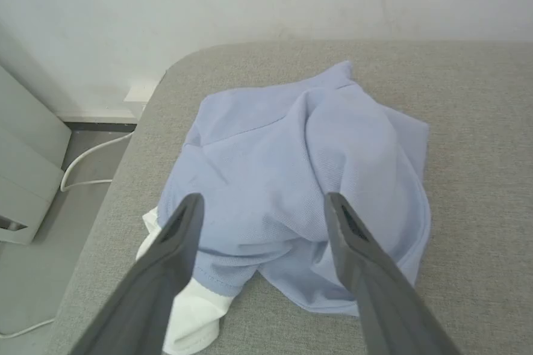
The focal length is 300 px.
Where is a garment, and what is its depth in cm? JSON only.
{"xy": [299, 140], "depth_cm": 20.7}
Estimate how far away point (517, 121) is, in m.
0.27
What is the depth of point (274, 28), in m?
0.52
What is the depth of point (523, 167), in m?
0.24
